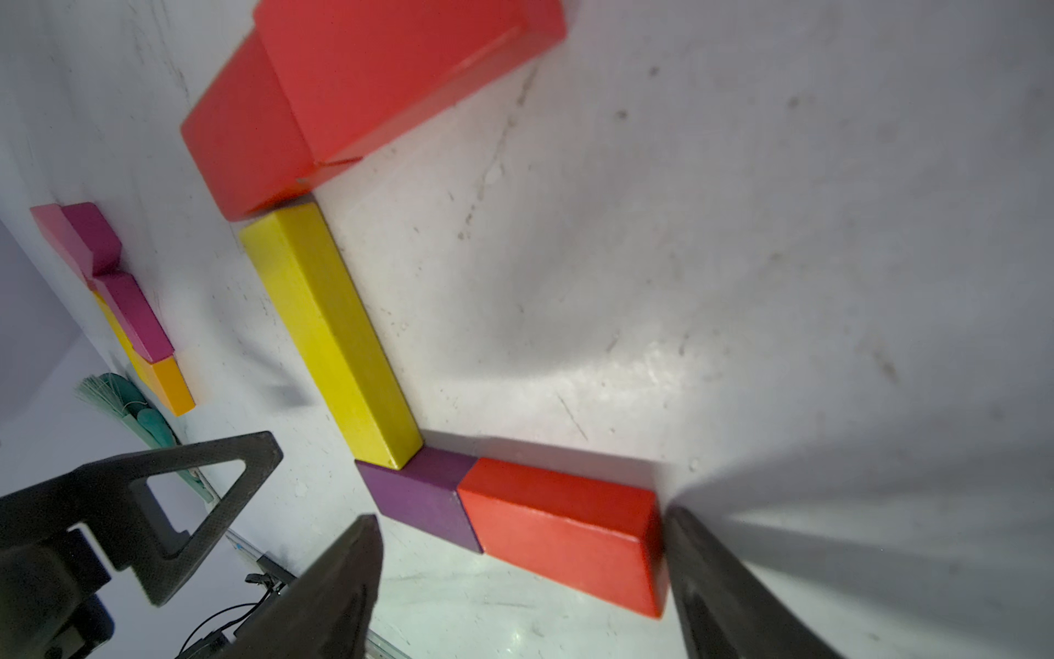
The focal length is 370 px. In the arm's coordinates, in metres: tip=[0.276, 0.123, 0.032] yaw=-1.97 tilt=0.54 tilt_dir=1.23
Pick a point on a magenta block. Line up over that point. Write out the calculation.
Magenta block: pixel (415, 492)
Going straight down, the gripper lands at: (542, 499)
Offset right in the image: about -0.050 m
Offset up in the image: about -0.026 m
Image right, in the arm's axes = (cos(yaw), sin(yaw)) = (cos(-1.97), sin(-1.97)) = (-0.389, -0.921)
Image up, in the arm's axes = (-sin(yaw), cos(yaw)) = (0.921, -0.389)
Move = offset right * image right + offset up * image up = -0.050 * (-0.389, -0.921) + (-0.026) * (0.921, -0.389) = (-0.004, 0.056) m
New position = tip + move = (0.276, 0.123) + (-0.004, 0.056) = (0.272, 0.179) m
Distance to move = sqrt((-0.004)^2 + 0.056^2) = 0.056 m
Lined up before moving (within 0.02 m)? 0.056 >= 0.02, so no
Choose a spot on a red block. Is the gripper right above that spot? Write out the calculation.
Red block: pixel (572, 527)
Going straight down, the gripper lands at: (542, 499)
Offset right in the image: about 0.010 m
Offset up in the image: about -0.001 m
Image right, in the arm's axes = (cos(yaw), sin(yaw)) = (cos(-1.97), sin(-1.97)) = (-0.389, -0.921)
Image up, in the arm's axes = (-sin(yaw), cos(yaw)) = (0.921, -0.389)
Move = offset right * image right + offset up * image up = 0.010 * (-0.389, -0.921) + (-0.001) * (0.921, -0.389) = (-0.005, -0.009) m
New position = tip + move = (0.276, 0.123) + (-0.005, -0.009) = (0.271, 0.114) m
Distance to move = sqrt((-0.005)^2 + (-0.009)^2) = 0.010 m
Lined up (within 0.02 m)? 0.010 < 0.02, so yes
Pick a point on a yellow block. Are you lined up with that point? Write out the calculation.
Yellow block: pixel (291, 248)
Going straight down, the gripper lands at: (542, 499)
Offset right in the image: about -0.085 m
Offset up in the image: about 0.054 m
Image right, in the arm's axes = (cos(yaw), sin(yaw)) = (cos(-1.97), sin(-1.97)) = (-0.389, -0.921)
Image up, in the arm's axes = (-sin(yaw), cos(yaw)) = (0.921, -0.389)
Move = offset right * image right + offset up * image up = -0.085 * (-0.389, -0.921) + 0.054 * (0.921, -0.389) = (0.083, 0.057) m
New position = tip + move = (0.276, 0.123) + (0.083, 0.057) = (0.359, 0.180) m
Distance to move = sqrt(0.083^2 + 0.057^2) = 0.101 m
Lined up (within 0.02 m)? 0.101 >= 0.02, so no
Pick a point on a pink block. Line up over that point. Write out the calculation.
Pink block: pixel (118, 289)
Going straight down, the gripper lands at: (542, 499)
Offset right in the image: about -0.332 m
Offset up in the image: about -0.015 m, ignoring height (the point only appears above the landing spot because of the viewpoint)
Image right, in the arm's axes = (cos(yaw), sin(yaw)) = (cos(-1.97), sin(-1.97)) = (-0.389, -0.921)
Image up, in the arm's axes = (-sin(yaw), cos(yaw)) = (0.921, -0.389)
Move = offset right * image right + offset up * image up = -0.332 * (-0.389, -0.921) + (-0.015) * (0.921, -0.389) = (0.115, 0.312) m
New position = tip + move = (0.276, 0.123) + (0.115, 0.312) = (0.391, 0.435) m
Distance to move = sqrt(0.115^2 + 0.312^2) = 0.333 m
Lined up before moving (within 0.02 m)? 0.333 >= 0.02, so no
